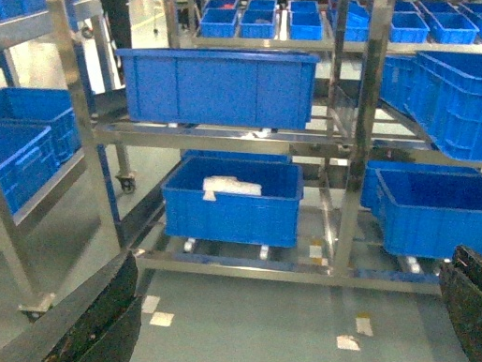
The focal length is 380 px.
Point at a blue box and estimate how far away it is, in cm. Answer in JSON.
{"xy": [241, 218], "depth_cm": 113.2}
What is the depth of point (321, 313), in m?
1.265
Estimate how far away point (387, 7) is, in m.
0.709
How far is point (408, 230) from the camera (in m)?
1.107
